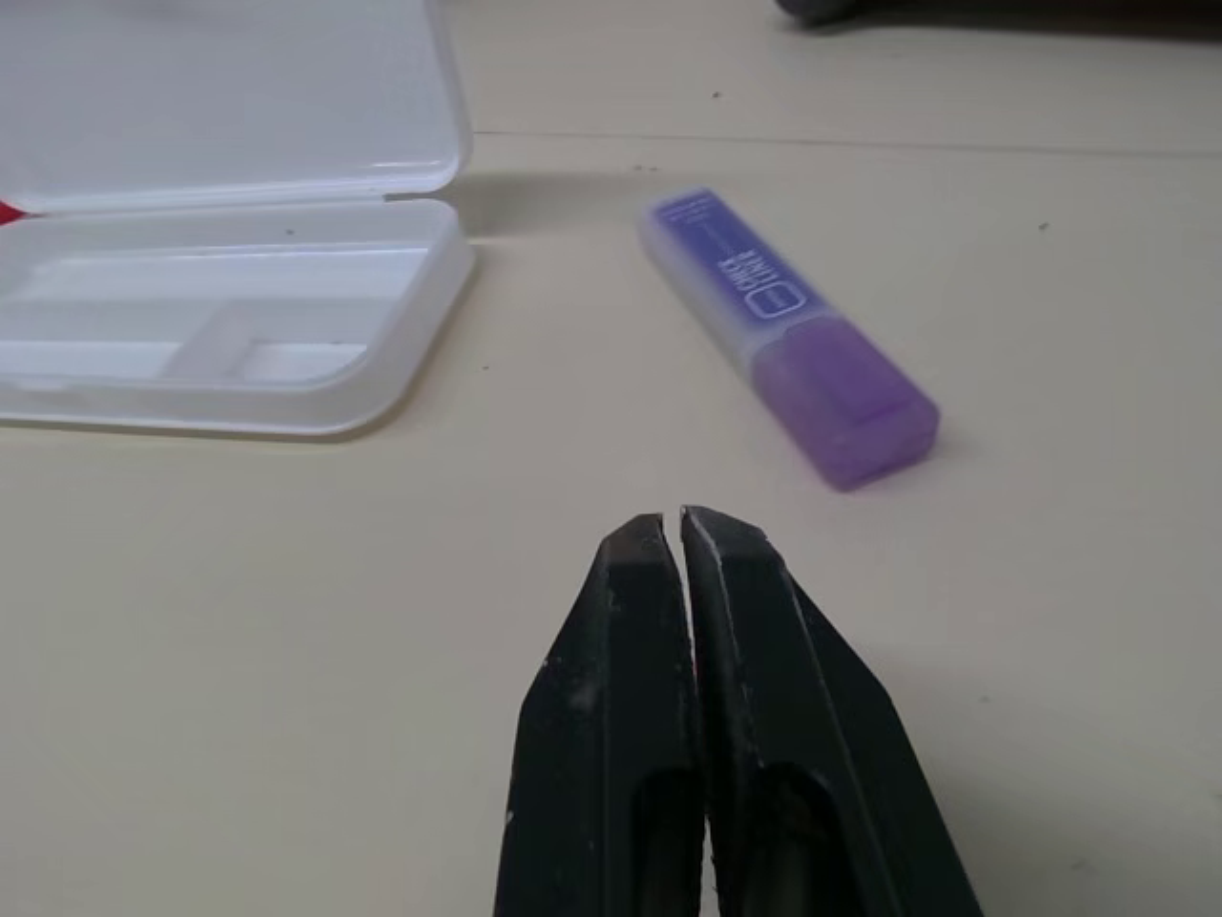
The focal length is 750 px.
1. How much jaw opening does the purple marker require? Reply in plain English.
The true width of the purple marker is 27mm.
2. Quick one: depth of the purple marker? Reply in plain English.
The range from the camera to the purple marker is 173mm.
